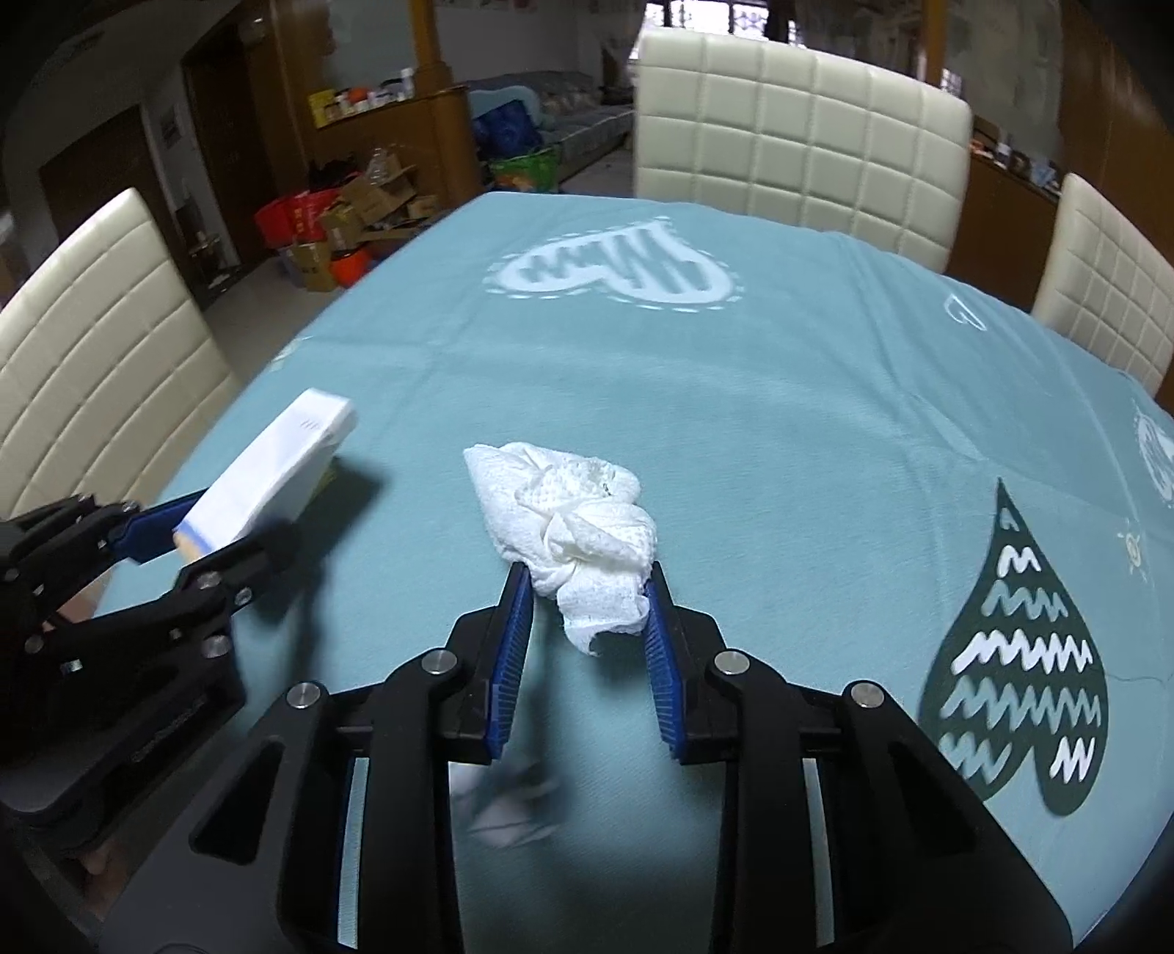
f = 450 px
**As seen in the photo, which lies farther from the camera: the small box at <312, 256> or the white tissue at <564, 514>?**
The small box.

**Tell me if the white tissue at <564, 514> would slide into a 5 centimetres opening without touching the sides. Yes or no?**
Yes.

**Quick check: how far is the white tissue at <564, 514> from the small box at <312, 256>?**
245.9 centimetres.

